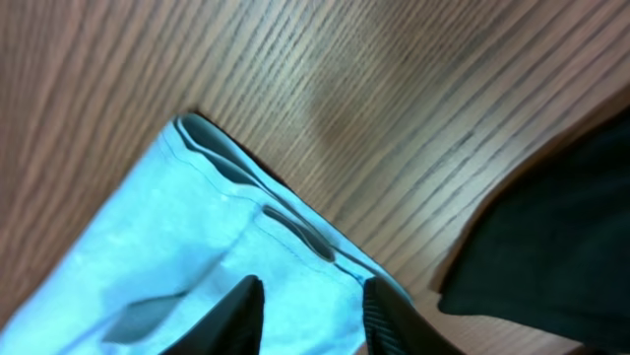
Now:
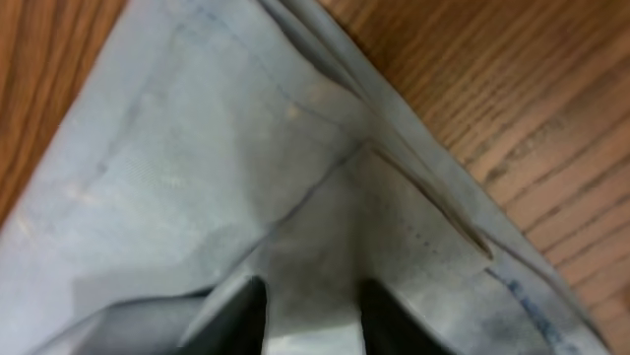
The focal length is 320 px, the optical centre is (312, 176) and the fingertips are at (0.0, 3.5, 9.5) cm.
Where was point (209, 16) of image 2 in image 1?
[180, 160]
